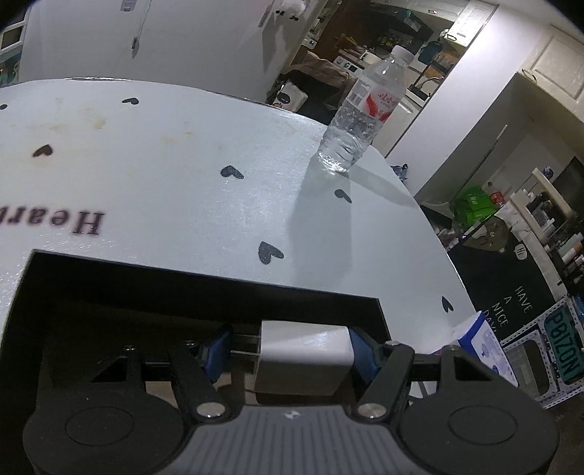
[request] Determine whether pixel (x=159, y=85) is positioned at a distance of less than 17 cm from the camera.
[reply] no
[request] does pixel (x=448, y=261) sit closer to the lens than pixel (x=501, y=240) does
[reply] yes
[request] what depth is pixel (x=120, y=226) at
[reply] approx. 19.1 cm
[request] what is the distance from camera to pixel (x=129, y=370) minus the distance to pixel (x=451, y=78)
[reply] approx. -125.8 cm
